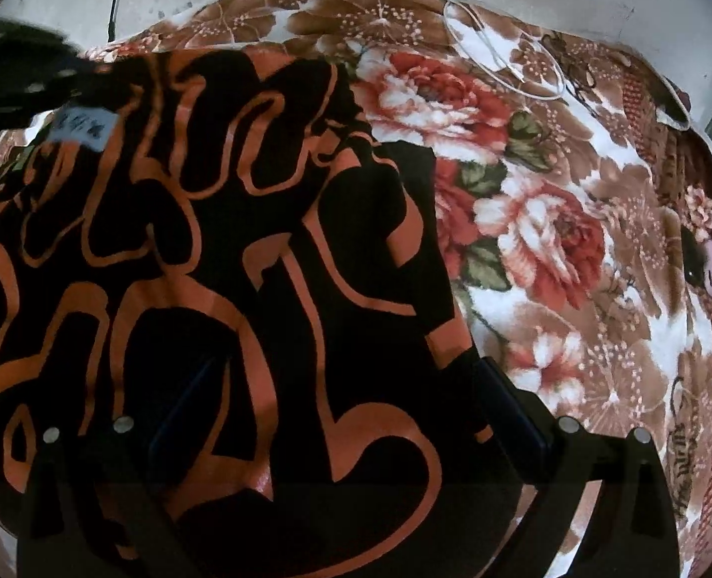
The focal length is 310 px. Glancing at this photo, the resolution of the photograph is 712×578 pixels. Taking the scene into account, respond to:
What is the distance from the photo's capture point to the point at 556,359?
162 millimetres

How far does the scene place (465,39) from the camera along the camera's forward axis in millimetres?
275

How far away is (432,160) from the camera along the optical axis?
0.21m

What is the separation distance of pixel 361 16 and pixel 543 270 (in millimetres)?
364

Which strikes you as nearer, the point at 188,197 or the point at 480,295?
the point at 188,197

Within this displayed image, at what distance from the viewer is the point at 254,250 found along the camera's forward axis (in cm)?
12.2

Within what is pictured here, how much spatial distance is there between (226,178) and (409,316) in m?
0.11

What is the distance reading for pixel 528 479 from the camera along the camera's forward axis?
0.201 feet

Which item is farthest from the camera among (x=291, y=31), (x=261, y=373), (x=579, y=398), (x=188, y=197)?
(x=291, y=31)

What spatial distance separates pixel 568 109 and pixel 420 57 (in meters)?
0.20

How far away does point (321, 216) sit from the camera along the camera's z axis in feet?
0.39

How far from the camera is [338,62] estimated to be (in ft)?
0.88

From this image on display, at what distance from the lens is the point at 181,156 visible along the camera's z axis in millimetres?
124

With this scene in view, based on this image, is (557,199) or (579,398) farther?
(557,199)

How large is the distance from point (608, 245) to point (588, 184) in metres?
0.09

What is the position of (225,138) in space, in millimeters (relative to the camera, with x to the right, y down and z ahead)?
(-67, -77, 134)

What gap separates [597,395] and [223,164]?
26.8 cm

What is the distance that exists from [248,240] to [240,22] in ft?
1.35

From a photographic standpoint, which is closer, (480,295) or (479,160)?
(480,295)

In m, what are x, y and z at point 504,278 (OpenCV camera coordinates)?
(0.099, -0.006, 0.186)

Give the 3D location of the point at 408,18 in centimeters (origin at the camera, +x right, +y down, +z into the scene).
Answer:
(6.9, -34.2, 27.0)

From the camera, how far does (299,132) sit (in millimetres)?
156

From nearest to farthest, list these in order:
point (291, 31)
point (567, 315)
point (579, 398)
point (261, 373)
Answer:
point (261, 373) → point (579, 398) → point (567, 315) → point (291, 31)
